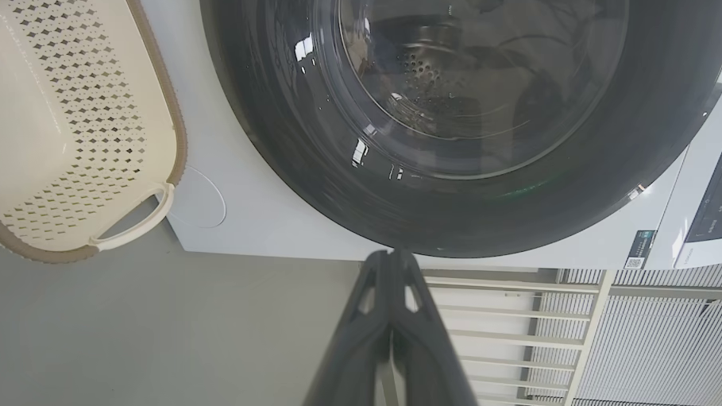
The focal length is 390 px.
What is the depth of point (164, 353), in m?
0.564
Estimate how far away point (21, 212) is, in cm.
36.9
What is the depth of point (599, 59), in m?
0.367
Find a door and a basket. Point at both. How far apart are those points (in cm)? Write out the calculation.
Door: at (290, 112), depth ≈ 38.8 cm
Basket: at (13, 73), depth ≈ 37.5 cm
Gap in the image plane ≈ 28.8 cm
Depth gap = 38.8 - 37.5 = 1.3 cm
Straight-line distance = sqrt(gap in the image plane^2 + depth gap^2) = sqrt(28.8^2 + 1.3^2) = 28.8 cm
